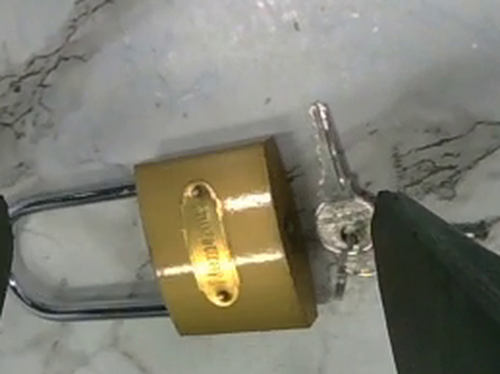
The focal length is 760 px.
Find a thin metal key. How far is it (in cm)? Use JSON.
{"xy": [342, 214], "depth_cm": 22.3}
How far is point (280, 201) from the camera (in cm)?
21.9
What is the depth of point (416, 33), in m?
0.206
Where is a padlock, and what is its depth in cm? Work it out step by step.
Position in the image: (219, 213)
Edge pixels: (138, 165), (167, 315)
Size in pixels = √((167 - 138)² + (315 - 165)²) = 153 px
True size ≈ 4.7 cm
Distance from the camera = focal length · true size / size in pixels = 760 · 4.7 / 153 = 23.3 cm
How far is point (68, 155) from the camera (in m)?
0.261
